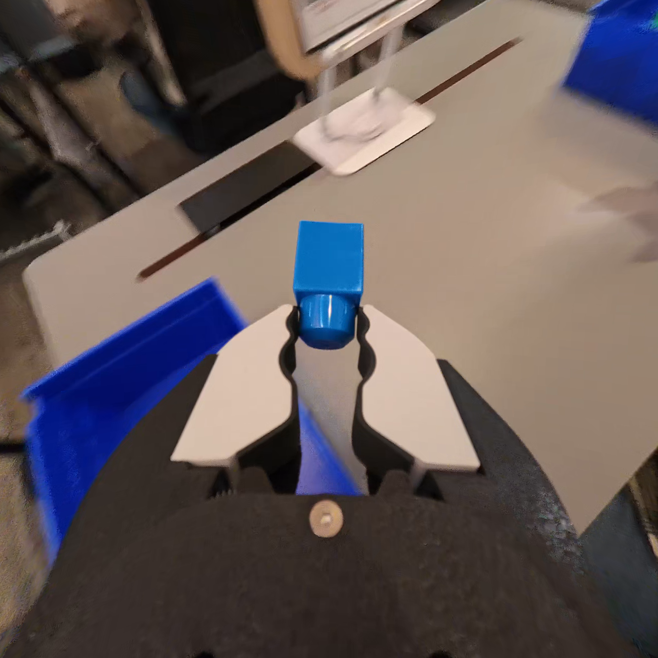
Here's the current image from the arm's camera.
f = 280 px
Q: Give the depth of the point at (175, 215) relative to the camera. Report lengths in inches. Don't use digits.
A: nineteen inches
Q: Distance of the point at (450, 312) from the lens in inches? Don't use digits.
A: fourteen inches
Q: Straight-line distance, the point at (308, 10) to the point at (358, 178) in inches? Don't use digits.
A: eight inches
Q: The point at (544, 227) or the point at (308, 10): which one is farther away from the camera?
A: the point at (544, 227)
